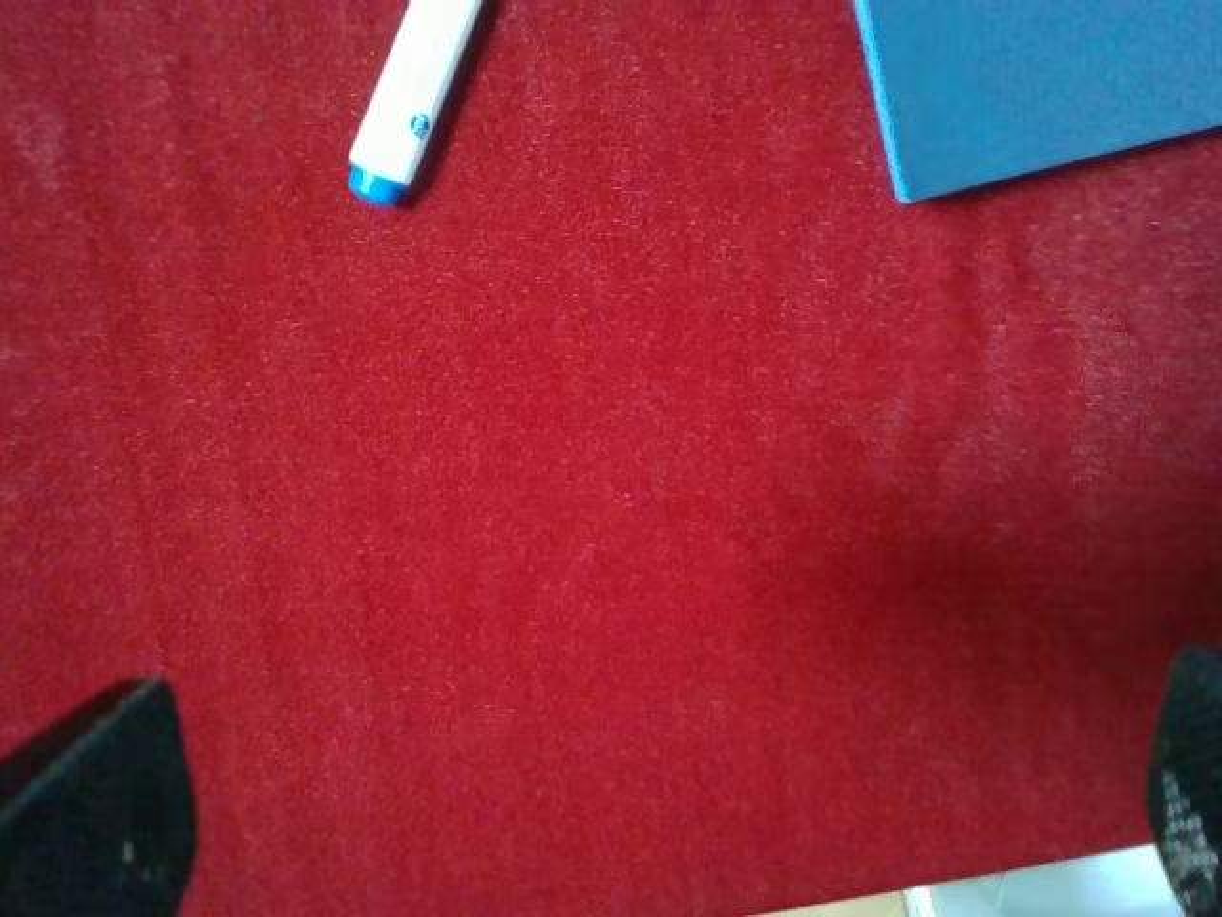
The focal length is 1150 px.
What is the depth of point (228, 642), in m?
0.342
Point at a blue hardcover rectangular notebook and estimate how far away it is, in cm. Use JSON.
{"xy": [995, 90], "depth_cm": 29.3}
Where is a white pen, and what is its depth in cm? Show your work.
Pixel: (440, 33)
Endpoints: (377, 82), (439, 106)
Span in pixels = √((439 - 377)² + (106 - 82)²) = 66 px
Physical span ≈ 1.7 cm
Distance = focal length · physical span / span in pixels = 1150 · 1.7 / 66 = 29.6 cm
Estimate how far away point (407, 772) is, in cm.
34.9
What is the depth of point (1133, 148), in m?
0.305
